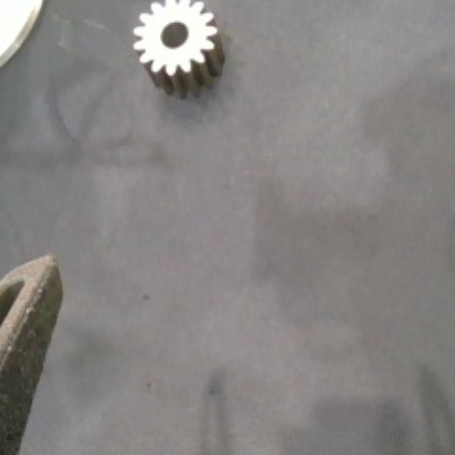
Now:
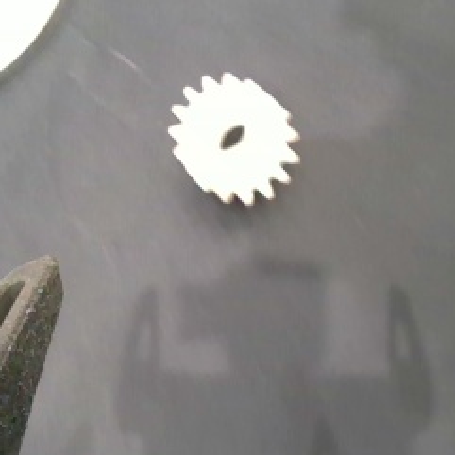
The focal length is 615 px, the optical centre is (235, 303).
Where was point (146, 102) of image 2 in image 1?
[119, 49]
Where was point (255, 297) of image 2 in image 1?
[227, 161]
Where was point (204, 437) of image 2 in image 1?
[211, 281]
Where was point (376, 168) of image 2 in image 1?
[295, 44]
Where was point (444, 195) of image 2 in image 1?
[351, 48]
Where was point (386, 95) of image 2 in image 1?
out of view
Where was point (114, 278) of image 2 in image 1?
[116, 177]
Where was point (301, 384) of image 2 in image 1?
[278, 218]
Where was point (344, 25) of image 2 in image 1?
out of view
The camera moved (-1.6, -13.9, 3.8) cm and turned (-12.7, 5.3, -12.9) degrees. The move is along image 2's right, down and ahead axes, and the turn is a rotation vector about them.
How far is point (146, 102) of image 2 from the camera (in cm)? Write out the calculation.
In image 1: (119, 49)
Lens distortion: small
With the camera's turn undone = (119, 49) rotated by (12.7, -5.3, 12.9) degrees = (126, -167)
Disparity in y = -167 - 102 = -269 px
Pixels from centre = -167 - 303 = -470 px
Depth = (focal length · move down - pixels from centre · move ahead) / disparity = (615 · (-13.9) - (-470) · 3.8) / (-269) = (-8548.5 - (-1786)) / (-269) = -6762.5 / (-269) = 25.1 cm
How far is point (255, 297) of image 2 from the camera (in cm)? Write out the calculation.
In image 1: (227, 161)
Lens distortion: small
With the camera's turn undone = (227, 161) rotated by (12.7, -5.3, 12.9) degrees = (218, 3)
Disparity in y = 3 - 297 = -294 px
Pixels from centre = 3 - 303 = -300 px
Depth = (focal length · move down - pixels from centre · move ahead) / disparity = (615 · (-13.9) - (-300) · 3.8) / (-294) = (-8548.5 - (-1140)) / (-294) = -7408.5 / (-294) = 25.2 cm
